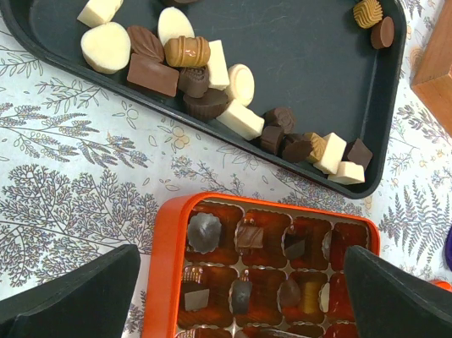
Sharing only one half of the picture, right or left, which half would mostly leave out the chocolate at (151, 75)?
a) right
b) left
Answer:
a) right
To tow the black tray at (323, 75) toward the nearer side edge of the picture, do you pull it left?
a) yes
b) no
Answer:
b) no
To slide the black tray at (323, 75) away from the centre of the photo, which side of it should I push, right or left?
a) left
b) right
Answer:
a) left
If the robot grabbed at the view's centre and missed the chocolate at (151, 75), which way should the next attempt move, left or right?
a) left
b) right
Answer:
a) left
